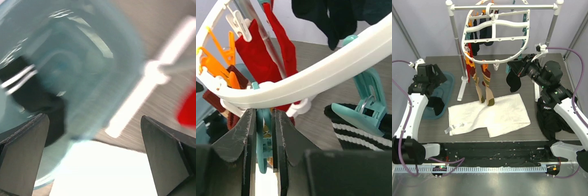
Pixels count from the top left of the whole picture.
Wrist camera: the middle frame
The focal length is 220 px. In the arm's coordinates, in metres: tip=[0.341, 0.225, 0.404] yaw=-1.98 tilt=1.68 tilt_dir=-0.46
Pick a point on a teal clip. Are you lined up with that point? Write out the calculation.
Teal clip: pixel (260, 143)
Going straight down, the gripper lands at: (267, 115)
Gap right in the image ≈ -0.003 m
Gap up in the image ≈ -0.022 m
Image right, in the arm's axes = (cos(yaw), sin(yaw)) = (cos(-1.98), sin(-1.98)) = (-0.398, -0.917)
Image up, in the arm's axes = (-sin(yaw), cos(yaw)) = (0.917, -0.398)
Move = gap right · image right + gap up · image up = -0.003 · (-0.398, -0.917) + (-0.022) · (0.917, -0.398) = (-0.019, 0.012) m
New position = tip + move = (0.341, 0.225) + (-0.019, 0.012) = (0.322, 0.237) m
Length of the move = √((-0.019)² + 0.012²) = 0.022 m
Lined up (within 0.02 m)? 0.022 ≥ 0.02, so no
